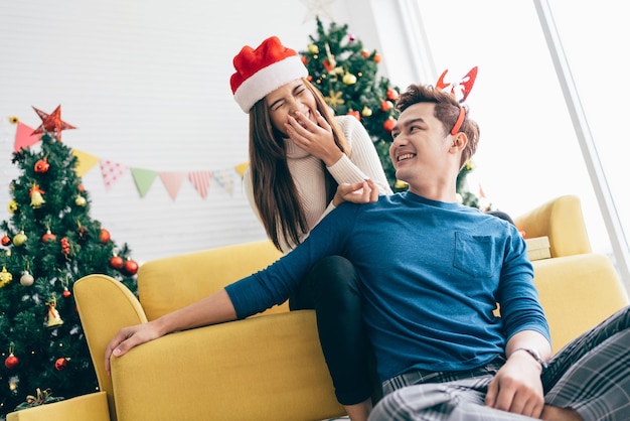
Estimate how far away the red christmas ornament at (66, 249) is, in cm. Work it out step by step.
Edge pixels: (64, 237), (67, 258)
Physical size ≈ 9.7 cm
Size in pixels = √((67 - 64)² + (258 - 237)²) = 21 px
Focal length ≈ 600 px
Depth = focal length · physical size / size in pixels = 600 · 9.7 / 21 = 277.1 cm
